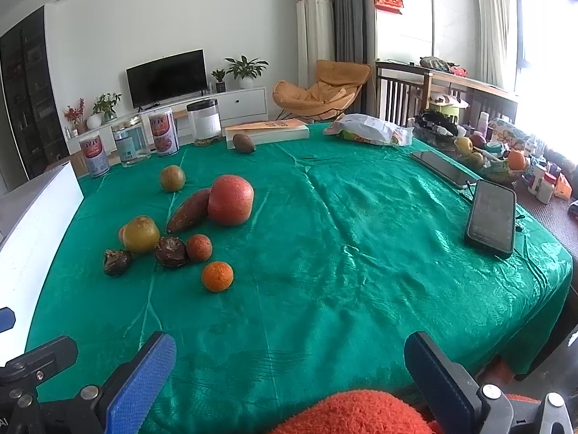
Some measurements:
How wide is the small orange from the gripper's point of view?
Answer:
1.4 inches
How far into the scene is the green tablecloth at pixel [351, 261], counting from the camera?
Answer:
11.7 inches
